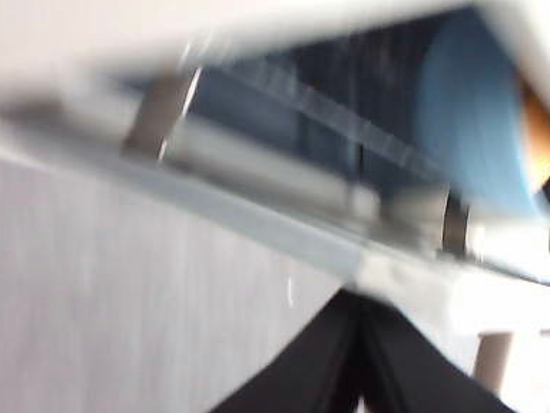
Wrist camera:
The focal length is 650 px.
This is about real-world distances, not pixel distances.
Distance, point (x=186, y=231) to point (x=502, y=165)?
approx. 18 cm
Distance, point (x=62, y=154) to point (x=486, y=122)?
approx. 12 cm
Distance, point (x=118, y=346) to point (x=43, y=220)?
approx. 6 cm
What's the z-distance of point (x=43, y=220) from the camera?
approx. 26 cm
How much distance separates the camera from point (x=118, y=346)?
approx. 29 cm
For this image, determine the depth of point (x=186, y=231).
approx. 33 cm
